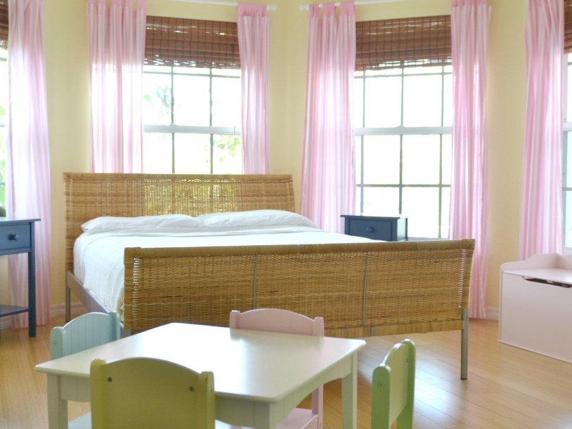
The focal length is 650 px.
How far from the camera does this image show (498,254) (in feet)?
17.9

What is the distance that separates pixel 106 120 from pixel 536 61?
3414 millimetres

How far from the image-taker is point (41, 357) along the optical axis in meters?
4.07

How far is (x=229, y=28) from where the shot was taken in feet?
18.9

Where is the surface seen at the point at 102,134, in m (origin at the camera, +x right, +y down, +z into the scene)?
(-1.49, -0.65, 5.23)

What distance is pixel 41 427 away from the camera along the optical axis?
2.90m

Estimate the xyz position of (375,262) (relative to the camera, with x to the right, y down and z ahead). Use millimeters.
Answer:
(474, 251, 3412)

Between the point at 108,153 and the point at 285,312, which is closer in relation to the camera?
the point at 285,312

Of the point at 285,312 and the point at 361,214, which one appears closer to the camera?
the point at 285,312

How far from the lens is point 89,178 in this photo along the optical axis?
200 inches

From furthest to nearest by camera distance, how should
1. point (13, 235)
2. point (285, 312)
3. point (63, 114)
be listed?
point (63, 114), point (13, 235), point (285, 312)

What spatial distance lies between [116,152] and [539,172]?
132 inches

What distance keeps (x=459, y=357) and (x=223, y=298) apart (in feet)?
6.03

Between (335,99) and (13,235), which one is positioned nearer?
(13,235)

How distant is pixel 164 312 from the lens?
3.05 m

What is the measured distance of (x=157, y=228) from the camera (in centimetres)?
470

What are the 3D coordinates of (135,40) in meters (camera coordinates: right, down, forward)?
(-1.25, -1.44, 5.33)

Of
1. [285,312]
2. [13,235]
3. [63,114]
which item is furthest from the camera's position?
[63,114]

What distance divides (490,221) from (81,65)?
3.66m

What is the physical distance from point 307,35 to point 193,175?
5.34ft

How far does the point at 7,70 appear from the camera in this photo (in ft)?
15.7

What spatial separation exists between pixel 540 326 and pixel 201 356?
3.13m

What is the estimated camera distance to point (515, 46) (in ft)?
17.4
